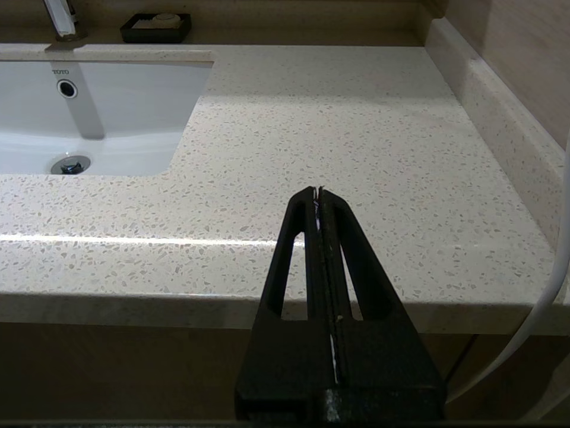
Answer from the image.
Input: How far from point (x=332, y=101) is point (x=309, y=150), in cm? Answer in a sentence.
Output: Point (x=332, y=101) lies at a distance from point (x=309, y=150) of about 9.6 centimetres.
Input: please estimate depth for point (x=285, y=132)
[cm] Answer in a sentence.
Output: The distance between the lens and point (x=285, y=132) is 35.4 centimetres.
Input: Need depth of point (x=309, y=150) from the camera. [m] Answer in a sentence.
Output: In camera coordinates, point (x=309, y=150) has a depth of 0.328 metres.
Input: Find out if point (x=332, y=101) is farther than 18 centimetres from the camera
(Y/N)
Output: Y.
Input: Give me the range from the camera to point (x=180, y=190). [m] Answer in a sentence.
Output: Along the camera's viewing axis, point (x=180, y=190) is 0.294 metres out.
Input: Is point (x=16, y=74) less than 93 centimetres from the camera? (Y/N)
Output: Y.
